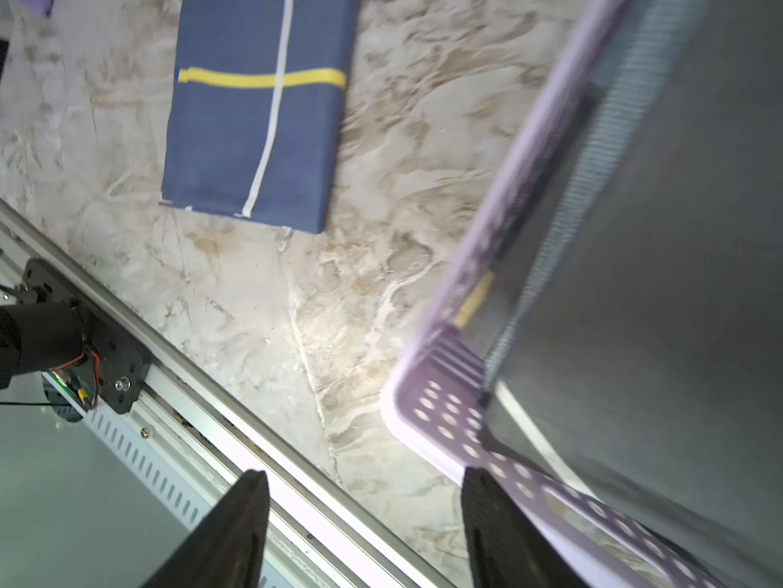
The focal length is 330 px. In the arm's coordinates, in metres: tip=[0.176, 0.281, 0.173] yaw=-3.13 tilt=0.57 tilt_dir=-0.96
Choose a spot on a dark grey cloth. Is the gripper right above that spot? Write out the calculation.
Dark grey cloth: pixel (721, 231)
Going straight down, the gripper lands at: (436, 382)
Gap right in the picture ~ 0.124 m
Gap up in the picture ~ 0.078 m
Picture right, in the arm's axes = (cos(yaw), sin(yaw)) = (cos(-3.13), sin(-3.13)) = (-1.000, -0.012)
Picture up, in the arm's axes = (-sin(yaw), cos(yaw)) = (0.012, -1.000)
Move = gap right * picture right + gap up * picture up = 0.124 * (-1.000, -0.012) + 0.078 * (0.012, -1.000) = (-0.123, -0.079) m
Target = tip + move = (0.176, 0.281) + (-0.123, -0.079) = (0.053, 0.202) m
Length of the move = sqrt((-0.123)**2 + (-0.079)**2) = 0.146 m
Lined up (within 0.02 m)? 0.146 >= 0.02, so no
